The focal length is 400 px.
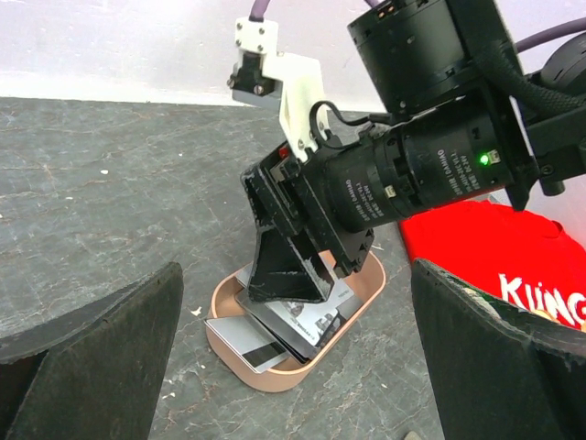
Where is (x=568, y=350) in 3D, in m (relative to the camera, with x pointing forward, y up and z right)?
(0.066, -0.022, 0.047)

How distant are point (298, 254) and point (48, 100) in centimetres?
43.3

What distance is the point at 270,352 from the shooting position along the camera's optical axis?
12.17 inches

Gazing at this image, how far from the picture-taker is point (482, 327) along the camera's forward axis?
0.294ft

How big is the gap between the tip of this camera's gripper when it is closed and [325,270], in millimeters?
121

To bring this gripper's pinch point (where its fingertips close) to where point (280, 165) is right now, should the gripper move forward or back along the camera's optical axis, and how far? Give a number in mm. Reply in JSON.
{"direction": "forward", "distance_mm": 91}

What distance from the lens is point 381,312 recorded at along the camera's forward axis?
425mm

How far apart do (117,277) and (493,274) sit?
18.15 inches

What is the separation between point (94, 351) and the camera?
85 millimetres

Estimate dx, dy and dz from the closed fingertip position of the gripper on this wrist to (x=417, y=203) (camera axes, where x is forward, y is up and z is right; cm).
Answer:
(8.2, 2.8, 7.2)

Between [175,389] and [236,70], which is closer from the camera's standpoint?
[236,70]

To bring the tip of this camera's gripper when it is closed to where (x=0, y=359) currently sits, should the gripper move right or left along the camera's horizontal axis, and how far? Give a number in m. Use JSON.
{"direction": "left", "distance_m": 0.049}

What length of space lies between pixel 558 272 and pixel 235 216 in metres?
0.48

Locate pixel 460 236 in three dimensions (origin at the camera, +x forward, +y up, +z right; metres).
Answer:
(0.564, -0.024, 0.241)

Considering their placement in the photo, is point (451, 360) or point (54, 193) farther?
point (54, 193)

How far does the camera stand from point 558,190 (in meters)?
0.19

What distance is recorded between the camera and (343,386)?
347 millimetres

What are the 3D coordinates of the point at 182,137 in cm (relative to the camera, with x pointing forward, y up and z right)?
(53.8, 11.1, -14.9)

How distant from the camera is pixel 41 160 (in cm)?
42.4

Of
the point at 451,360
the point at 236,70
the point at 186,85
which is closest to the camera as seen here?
the point at 451,360

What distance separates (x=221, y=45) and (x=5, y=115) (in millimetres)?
298

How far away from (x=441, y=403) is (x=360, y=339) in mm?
281

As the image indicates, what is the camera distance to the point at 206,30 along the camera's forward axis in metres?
0.57

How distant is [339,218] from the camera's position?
0.830 ft

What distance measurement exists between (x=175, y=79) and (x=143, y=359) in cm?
56.4

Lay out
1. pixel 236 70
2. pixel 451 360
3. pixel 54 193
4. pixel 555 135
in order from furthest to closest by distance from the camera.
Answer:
pixel 54 193 > pixel 236 70 > pixel 555 135 > pixel 451 360

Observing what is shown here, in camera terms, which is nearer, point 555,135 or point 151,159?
point 555,135
